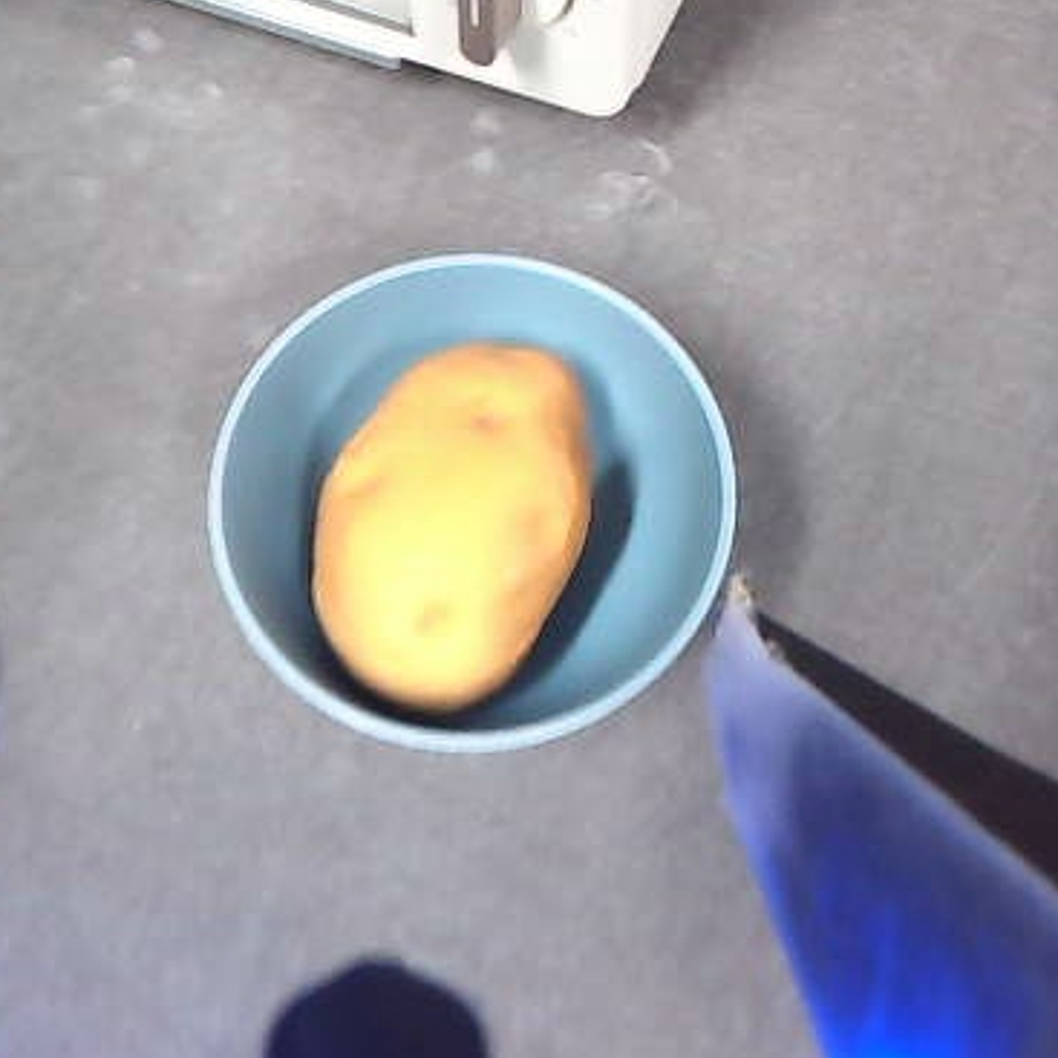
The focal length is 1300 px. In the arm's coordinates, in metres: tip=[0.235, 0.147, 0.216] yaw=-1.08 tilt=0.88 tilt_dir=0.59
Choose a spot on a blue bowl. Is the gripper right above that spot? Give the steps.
Blue bowl: pixel (670, 405)
Going straight down, the gripper lands at: (443, 896)
Offset right in the image ≈ 0.060 m
Offset up in the image ≈ 0.105 m
Image right, in the arm's axes = (cos(yaw), sin(yaw)) = (cos(-1.08), sin(-1.08)) = (0.471, -0.882)
Image up, in the arm's axes = (-sin(yaw), cos(yaw)) = (0.882, 0.471)
Move = offset right × image right + offset up × image up = 0.060 × (0.471, -0.882) + 0.105 × (0.882, 0.471) = (0.121, -0.003) m
Target = tip + move = (0.235, 0.147) + (0.121, -0.003) = (0.356, 0.144) m
Distance to move = √(0.121² + (-0.003)²) = 0.121 m
Lined up (within 0.02 m)? 0.121 ≥ 0.02, so no
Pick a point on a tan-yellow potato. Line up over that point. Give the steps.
Tan-yellow potato: pixel (454, 523)
Going straight down, the gripper lands at: (443, 896)
Offset right in the image ≈ 0.006 m
Offset up in the image ≈ 0.071 m
Image right, in the arm's axes = (cos(yaw), sin(yaw)) = (cos(-1.08), sin(-1.08)) = (0.471, -0.882)
Image up, in the arm's axes = (-sin(yaw), cos(yaw)) = (0.882, 0.471)
Move = offset right × image right + offset up × image up = 0.006 × (0.471, -0.882) + 0.071 × (0.882, 0.471) = (0.065, 0.028) m
Target = tip + move = (0.235, 0.147) + (0.065, 0.028) = (0.300, 0.175) m
Distance to move = √(0.065² + 0.028²) = 0.071 m
Already lined up (within 0.02 m)? 0.071 ≥ 0.02, so no
